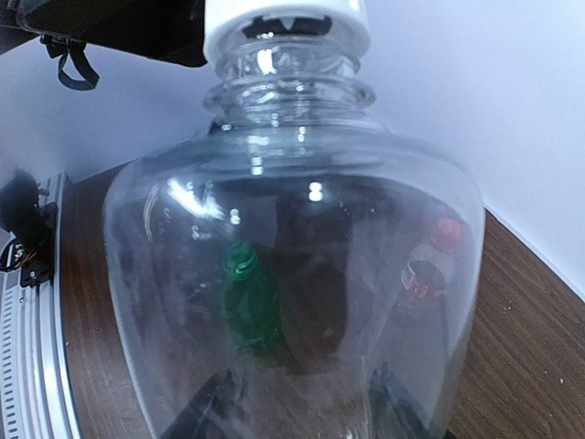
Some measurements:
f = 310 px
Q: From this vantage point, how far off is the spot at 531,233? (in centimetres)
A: 44.1 centimetres
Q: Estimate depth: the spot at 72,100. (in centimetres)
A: 49.5 centimetres
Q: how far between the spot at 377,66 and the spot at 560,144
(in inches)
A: 17.2 inches
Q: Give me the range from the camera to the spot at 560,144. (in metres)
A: 0.351 metres
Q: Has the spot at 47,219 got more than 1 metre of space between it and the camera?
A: no
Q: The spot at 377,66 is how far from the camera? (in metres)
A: 0.643 metres
